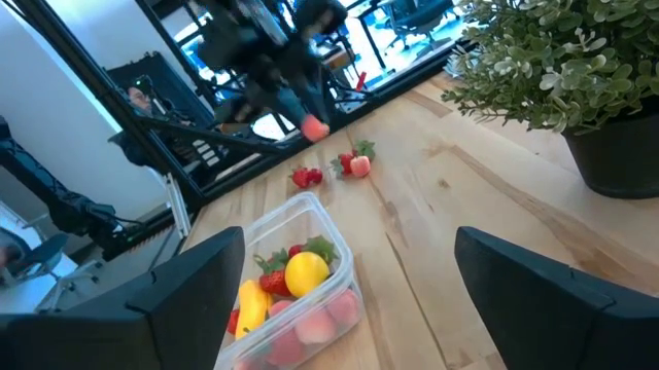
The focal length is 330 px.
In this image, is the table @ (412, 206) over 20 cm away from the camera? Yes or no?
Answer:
Yes
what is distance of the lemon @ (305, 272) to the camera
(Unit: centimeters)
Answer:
31.7 cm
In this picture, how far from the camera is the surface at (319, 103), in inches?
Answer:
13.8 in
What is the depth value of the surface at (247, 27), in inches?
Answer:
12.1 in
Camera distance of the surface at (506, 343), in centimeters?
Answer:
8.4 cm
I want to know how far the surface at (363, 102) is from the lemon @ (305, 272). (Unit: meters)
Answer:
0.487 m
